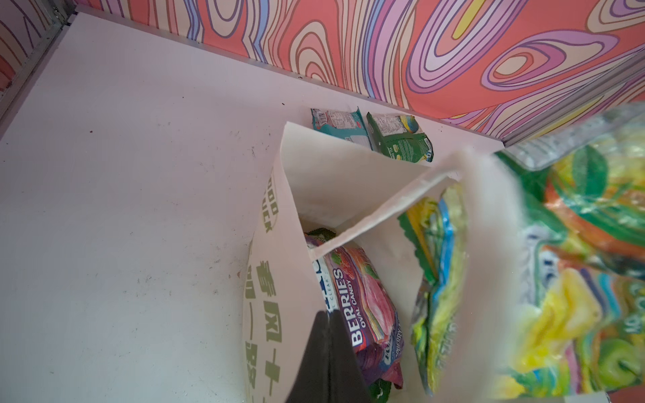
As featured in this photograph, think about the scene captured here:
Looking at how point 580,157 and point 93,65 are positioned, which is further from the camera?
point 93,65

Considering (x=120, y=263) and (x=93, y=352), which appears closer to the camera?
(x=93, y=352)

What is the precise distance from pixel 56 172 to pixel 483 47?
821 millimetres

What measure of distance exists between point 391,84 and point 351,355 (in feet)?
2.12

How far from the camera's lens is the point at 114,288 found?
0.27 meters

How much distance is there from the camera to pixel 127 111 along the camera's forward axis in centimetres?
35.6

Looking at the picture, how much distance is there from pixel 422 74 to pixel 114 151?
658 millimetres

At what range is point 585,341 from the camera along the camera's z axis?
9.5 centimetres

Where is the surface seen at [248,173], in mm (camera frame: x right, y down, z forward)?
(-130, -41, 392)

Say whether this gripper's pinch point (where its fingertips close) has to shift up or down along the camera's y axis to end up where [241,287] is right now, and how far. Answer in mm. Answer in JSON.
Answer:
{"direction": "down", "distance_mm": 69}

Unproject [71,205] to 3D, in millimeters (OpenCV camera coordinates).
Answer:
(-321, 9, 287)

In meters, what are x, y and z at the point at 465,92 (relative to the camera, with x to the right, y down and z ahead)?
(0.399, -0.279, 0.634)

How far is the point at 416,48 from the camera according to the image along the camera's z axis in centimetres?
52.3

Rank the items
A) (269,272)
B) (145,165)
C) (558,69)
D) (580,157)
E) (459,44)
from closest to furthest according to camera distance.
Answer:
1. (580,157)
2. (269,272)
3. (145,165)
4. (459,44)
5. (558,69)

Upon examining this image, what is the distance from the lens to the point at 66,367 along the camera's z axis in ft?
0.77

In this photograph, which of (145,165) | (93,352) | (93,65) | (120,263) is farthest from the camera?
(93,65)

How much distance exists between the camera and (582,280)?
3.49 inches

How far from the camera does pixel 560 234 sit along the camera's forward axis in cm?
8.8

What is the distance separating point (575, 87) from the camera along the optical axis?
634 mm

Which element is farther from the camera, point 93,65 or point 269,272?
point 93,65

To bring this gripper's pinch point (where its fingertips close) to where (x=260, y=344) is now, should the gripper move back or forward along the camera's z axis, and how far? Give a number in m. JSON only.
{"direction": "forward", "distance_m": 0.053}

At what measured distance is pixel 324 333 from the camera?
0.08m

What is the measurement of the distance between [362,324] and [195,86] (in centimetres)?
46.0

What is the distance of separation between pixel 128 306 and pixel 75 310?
4.8 cm

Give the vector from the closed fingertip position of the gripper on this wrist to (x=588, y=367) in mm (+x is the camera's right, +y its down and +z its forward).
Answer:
(116, 20, 4)

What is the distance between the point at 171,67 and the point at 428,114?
2.177 feet

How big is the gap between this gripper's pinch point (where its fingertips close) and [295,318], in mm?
25
